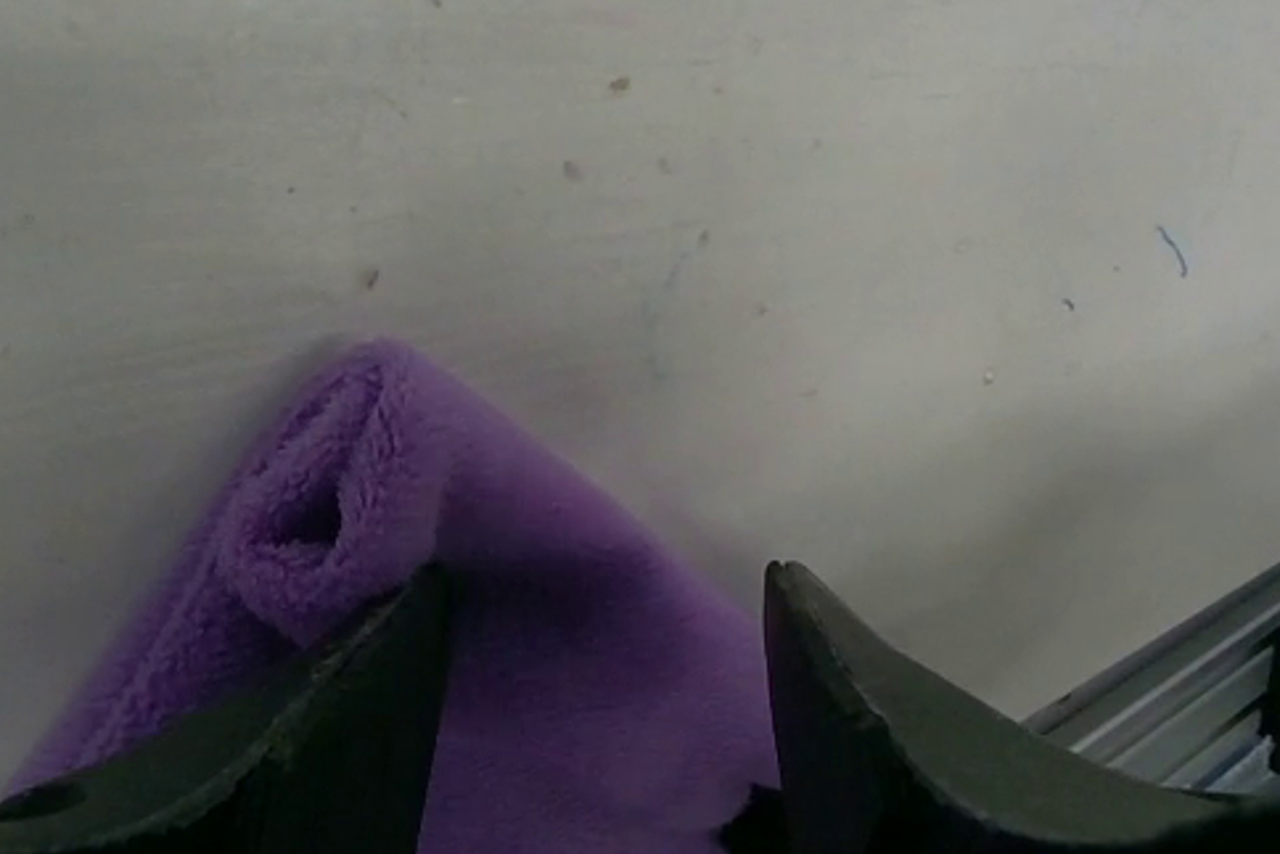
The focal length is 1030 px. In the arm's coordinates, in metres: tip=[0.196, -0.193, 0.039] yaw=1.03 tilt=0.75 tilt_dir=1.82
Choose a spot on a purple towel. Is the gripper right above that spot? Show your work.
Purple towel: pixel (604, 741)
Where the gripper would land: (553, 532)
Offset right in the image ≈ 0.011 m
Offset up in the image ≈ -0.046 m
Image right, in the arm's axes = (cos(yaw), sin(yaw)) = (cos(1.03), sin(1.03)) = (0.515, 0.857)
Image up, in the arm's axes = (-sin(yaw), cos(yaw)) = (-0.857, 0.515)
Move = offset right * image right + offset up * image up = 0.011 * (0.515, 0.857) + (-0.046) * (-0.857, 0.515) = (0.045, -0.014) m
New position = tip + move = (0.196, -0.193) + (0.045, -0.014) = (0.241, -0.207) m
Distance to move = sqrt(0.045^2 + (-0.014)^2) = 0.047 m
Lined up (within 0.02 m)? 0.047 >= 0.02, so no
